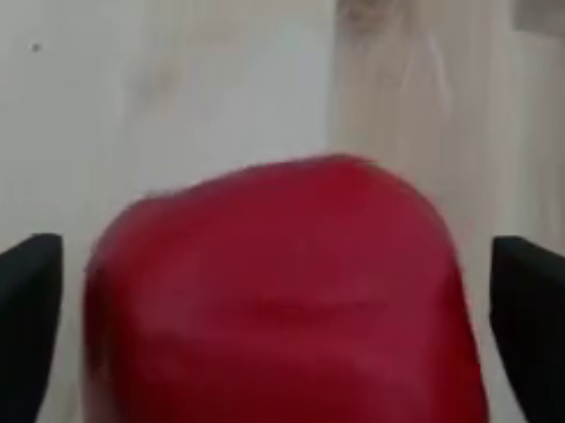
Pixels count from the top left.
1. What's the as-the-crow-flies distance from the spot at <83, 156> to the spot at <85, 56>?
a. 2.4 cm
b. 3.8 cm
a
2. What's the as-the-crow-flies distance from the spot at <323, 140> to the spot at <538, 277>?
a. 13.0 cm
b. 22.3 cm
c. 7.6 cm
c
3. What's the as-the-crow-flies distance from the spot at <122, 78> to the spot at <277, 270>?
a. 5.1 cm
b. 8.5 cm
b
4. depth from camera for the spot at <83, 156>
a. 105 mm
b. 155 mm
b
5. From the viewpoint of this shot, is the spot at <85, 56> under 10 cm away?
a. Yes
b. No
b
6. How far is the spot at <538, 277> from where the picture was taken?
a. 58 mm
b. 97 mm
b
